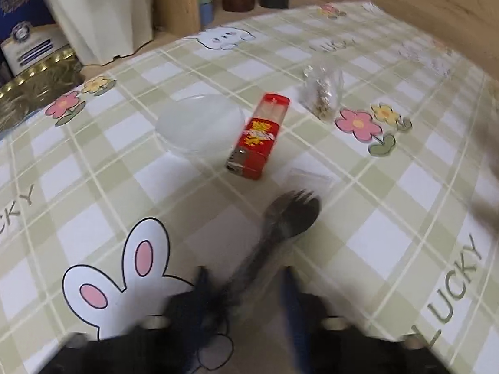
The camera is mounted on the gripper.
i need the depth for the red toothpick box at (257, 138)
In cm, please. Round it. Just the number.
17
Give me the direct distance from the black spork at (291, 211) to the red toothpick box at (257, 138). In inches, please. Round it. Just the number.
2
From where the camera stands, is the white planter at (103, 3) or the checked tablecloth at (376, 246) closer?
checked tablecloth
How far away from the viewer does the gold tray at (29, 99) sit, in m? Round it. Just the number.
0.29
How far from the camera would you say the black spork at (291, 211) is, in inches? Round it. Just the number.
6
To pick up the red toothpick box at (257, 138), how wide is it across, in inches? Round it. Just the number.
1
